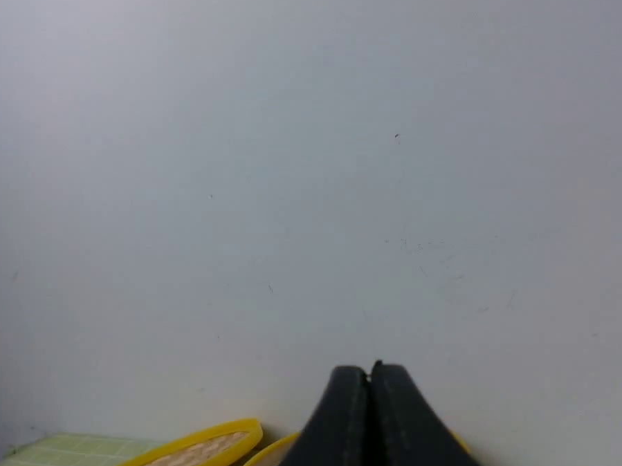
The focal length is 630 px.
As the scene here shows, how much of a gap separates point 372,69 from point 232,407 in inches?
19.52

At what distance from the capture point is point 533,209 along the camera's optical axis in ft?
2.016

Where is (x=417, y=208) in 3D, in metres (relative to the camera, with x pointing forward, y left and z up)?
(0.670, -0.115, 0.027)

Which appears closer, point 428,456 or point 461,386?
point 428,456

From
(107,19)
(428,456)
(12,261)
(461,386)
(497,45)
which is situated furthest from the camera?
(12,261)

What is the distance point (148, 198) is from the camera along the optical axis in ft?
2.757

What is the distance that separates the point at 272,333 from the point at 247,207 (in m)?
0.167

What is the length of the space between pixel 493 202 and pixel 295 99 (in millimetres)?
247

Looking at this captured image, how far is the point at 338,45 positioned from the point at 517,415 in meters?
0.445

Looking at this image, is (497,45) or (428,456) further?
(497,45)

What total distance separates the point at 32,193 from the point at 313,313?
463 millimetres

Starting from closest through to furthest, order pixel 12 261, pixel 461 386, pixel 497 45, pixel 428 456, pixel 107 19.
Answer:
1. pixel 428 456
2. pixel 497 45
3. pixel 461 386
4. pixel 107 19
5. pixel 12 261

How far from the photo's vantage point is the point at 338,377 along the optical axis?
0.106 metres

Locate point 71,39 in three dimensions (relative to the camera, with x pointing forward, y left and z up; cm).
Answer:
(83.2, 30.4, 24.7)

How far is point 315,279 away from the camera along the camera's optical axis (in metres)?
0.754

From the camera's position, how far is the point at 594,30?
55.5cm

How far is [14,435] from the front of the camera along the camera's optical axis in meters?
1.117

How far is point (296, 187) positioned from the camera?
0.734 meters

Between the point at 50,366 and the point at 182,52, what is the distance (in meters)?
0.567

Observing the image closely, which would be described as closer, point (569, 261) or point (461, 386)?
point (569, 261)

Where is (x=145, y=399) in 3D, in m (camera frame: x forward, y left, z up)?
(0.946, 0.245, -0.249)

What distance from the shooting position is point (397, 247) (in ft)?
2.274

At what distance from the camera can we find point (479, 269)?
655 mm
